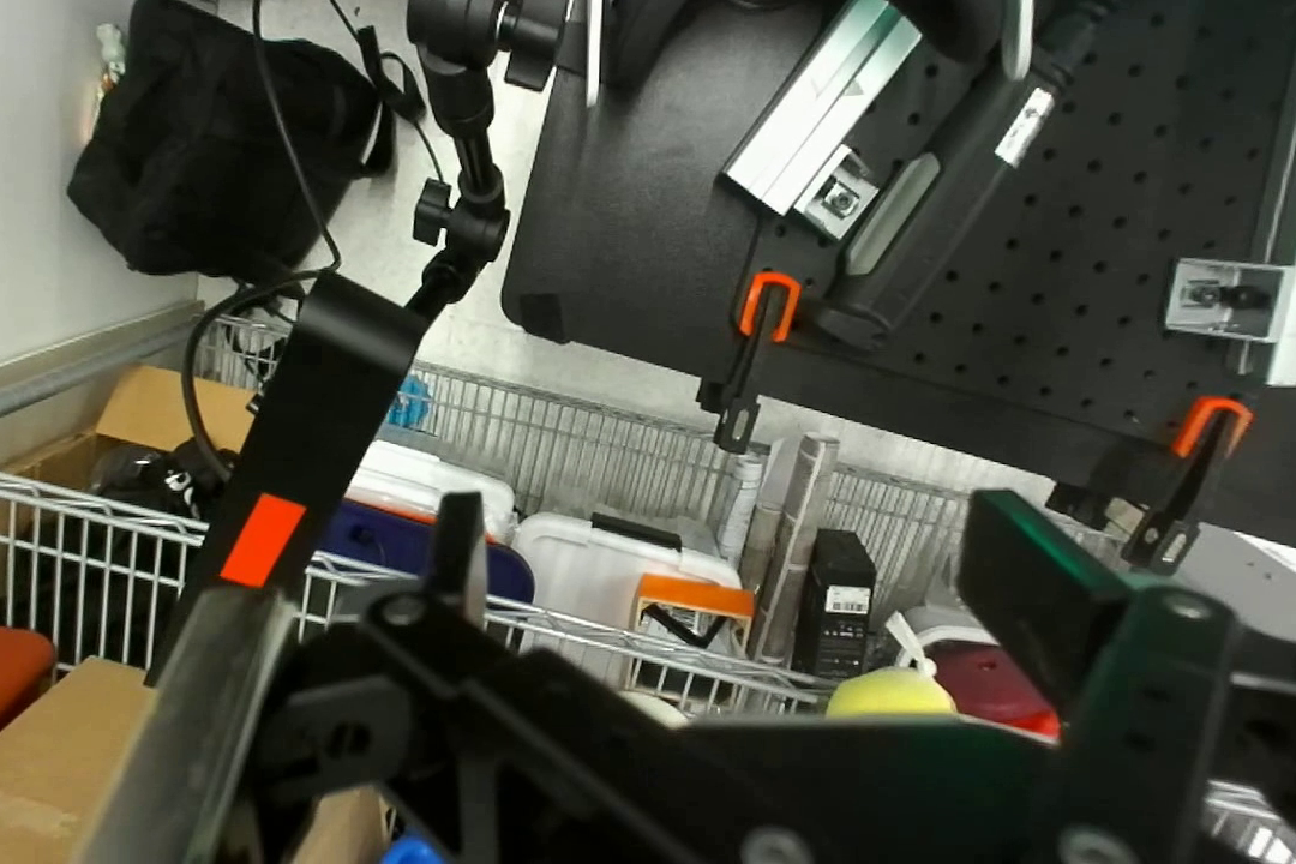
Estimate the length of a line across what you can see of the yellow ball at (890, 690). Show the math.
True size ≈ 7.3 cm
Endpoints: (834, 692), (944, 690)
Apparent size = √((944 − 834)² + (692 − 690)²) = 110 px
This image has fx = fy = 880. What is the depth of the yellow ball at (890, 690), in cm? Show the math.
Depth = focal length × true size / apparent size = 880 × 7.3 / 110 = 58.4 cm
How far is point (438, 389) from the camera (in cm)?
135.4
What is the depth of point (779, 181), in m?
0.48
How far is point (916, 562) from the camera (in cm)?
129.2
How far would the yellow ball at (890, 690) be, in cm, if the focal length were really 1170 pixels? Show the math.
Depth = focal length × true size / apparent size = 1170 × 7.3 / 110 = 77.6 cm
